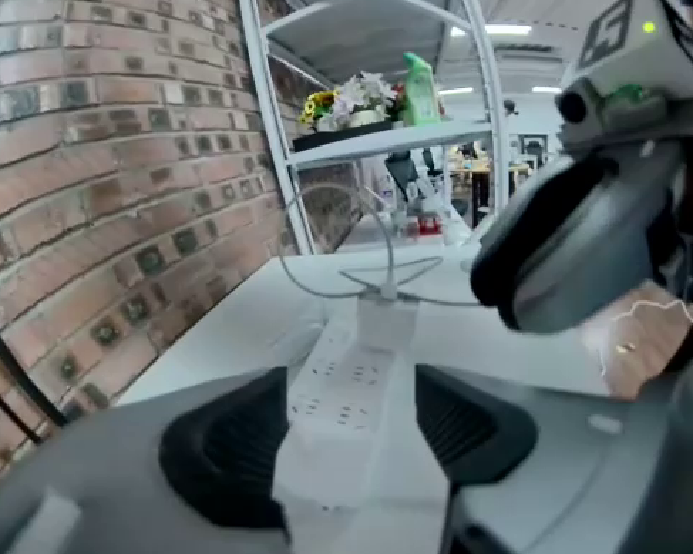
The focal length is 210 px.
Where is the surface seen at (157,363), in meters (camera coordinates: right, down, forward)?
(-0.310, 0.149, 0.270)

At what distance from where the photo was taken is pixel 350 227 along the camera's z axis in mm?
1232

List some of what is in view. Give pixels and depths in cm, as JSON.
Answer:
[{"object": "strip", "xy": [355, 395], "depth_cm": 17.4}, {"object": "white charger", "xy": [389, 321], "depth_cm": 18.9}]

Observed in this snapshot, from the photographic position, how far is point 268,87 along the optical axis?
1.446 feet

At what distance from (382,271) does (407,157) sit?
179.6cm

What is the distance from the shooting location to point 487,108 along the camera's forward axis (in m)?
0.34

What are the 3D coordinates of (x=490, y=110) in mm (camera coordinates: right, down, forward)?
(319, -358, 337)

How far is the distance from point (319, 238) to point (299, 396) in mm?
734

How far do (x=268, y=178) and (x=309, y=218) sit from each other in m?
0.25

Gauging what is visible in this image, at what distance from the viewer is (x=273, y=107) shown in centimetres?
47.1

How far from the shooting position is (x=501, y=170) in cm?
39.6

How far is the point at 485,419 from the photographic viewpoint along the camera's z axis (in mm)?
44

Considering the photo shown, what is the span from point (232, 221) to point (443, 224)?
0.68 meters

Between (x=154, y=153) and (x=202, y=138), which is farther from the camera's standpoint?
(x=202, y=138)

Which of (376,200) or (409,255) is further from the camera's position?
(376,200)

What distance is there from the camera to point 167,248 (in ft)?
1.01

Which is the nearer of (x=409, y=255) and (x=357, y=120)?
(x=409, y=255)

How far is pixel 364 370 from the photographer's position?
0.639ft
